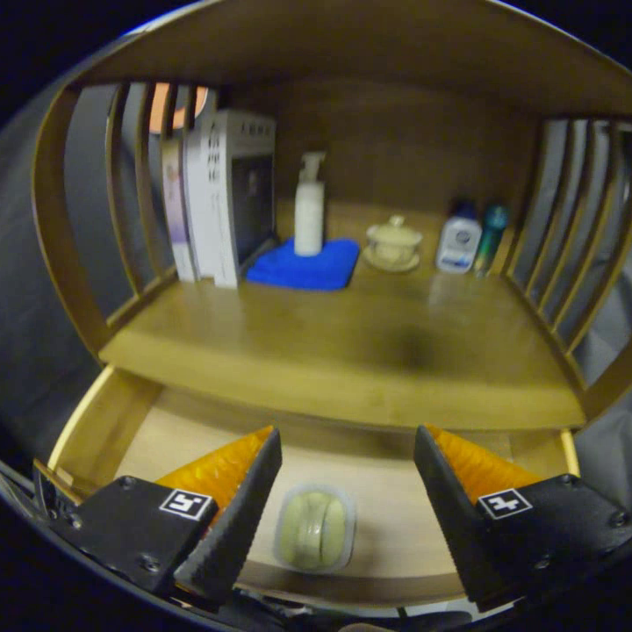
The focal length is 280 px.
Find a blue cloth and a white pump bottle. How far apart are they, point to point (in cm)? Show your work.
Blue cloth: pixel (305, 266), depth ≈ 37.6 cm
White pump bottle: pixel (309, 206), depth ≈ 38.6 cm
Difference in the image plane ≈ 11.0 cm
Depth difference = 38.6 − 37.6 = 1.0 cm
Total distance = √(difference in the image plane² + depth difference²) = √(11.0² + 1.0²) = 11.0 cm
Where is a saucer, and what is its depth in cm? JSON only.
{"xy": [387, 267], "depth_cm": 41.0}
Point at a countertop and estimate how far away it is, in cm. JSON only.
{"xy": [354, 343], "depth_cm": 27.7}
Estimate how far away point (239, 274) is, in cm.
35.2
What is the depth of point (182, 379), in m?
0.22
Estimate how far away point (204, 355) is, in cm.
24.5
